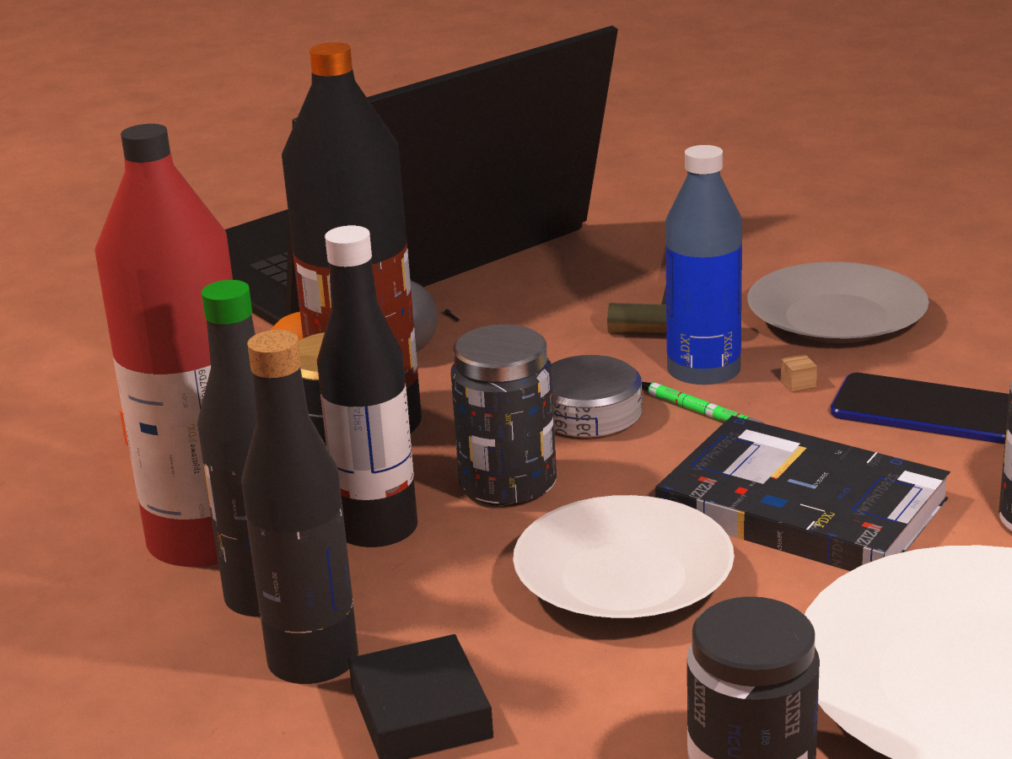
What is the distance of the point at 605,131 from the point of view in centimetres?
201.4

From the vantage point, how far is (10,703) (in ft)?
3.734

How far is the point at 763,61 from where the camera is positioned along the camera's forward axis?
220.3 cm

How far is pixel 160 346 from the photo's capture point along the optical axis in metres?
1.185

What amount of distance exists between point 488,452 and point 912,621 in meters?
0.325

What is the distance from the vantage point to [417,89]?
1513 mm

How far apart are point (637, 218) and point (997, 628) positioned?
0.740 metres

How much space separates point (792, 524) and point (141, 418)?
17.89 inches

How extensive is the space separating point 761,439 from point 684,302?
0.155 metres

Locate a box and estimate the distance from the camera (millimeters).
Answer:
[420,698], 1081 millimeters

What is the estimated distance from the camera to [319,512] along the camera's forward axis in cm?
108.8

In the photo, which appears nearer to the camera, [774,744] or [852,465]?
[774,744]

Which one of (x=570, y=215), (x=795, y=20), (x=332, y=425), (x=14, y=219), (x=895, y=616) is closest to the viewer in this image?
(x=895, y=616)

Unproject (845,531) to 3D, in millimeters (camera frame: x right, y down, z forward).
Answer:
(233, 105, 1222)

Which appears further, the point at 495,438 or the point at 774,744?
the point at 495,438

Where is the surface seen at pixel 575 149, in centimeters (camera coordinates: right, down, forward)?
(6.6, -21.8, 169.2)

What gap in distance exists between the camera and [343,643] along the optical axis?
3.739ft

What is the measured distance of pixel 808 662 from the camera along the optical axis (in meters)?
0.995
